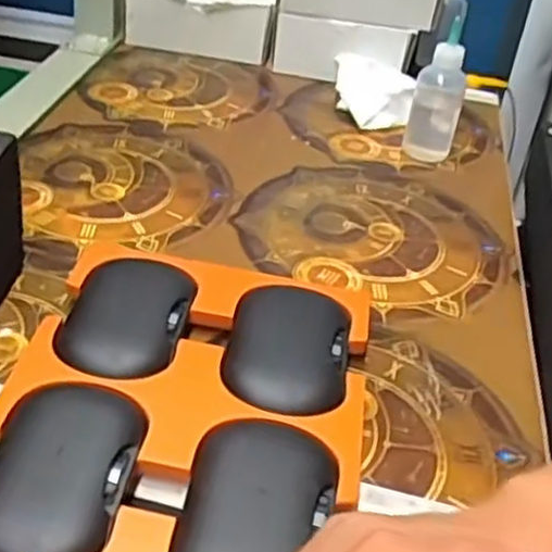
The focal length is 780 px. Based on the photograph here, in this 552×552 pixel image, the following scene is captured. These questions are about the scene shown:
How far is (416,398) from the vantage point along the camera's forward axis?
39.1cm

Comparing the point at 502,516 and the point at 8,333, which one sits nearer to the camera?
the point at 502,516

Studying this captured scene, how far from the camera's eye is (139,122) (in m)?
0.586

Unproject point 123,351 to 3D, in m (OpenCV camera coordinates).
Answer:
(-0.070, 0.035, 0.361)

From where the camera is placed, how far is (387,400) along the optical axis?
0.387 metres

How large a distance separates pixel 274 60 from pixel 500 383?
0.387 metres

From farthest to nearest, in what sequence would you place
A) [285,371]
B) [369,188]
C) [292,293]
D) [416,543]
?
[369,188], [292,293], [285,371], [416,543]

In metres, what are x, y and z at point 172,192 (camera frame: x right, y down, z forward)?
(-0.068, -0.054, 0.509)

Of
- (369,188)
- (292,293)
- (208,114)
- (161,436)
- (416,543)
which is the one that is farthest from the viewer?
(208,114)

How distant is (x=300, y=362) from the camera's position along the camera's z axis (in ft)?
1.209

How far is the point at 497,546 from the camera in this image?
243 mm

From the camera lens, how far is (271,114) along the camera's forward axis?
624mm

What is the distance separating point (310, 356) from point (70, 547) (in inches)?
5.54

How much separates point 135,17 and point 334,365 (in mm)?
454

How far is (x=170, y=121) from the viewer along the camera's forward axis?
595 millimetres

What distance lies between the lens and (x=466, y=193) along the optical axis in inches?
22.03

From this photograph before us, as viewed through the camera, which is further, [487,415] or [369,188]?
[369,188]

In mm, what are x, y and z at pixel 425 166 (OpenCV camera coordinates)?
(109, -80, 580)

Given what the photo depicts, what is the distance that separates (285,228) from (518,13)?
0.406 meters

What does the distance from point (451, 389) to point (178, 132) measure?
29.4 centimetres

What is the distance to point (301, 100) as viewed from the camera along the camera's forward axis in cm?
65.0

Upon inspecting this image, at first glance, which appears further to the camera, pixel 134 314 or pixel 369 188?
pixel 369 188

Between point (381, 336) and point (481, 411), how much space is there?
0.064m
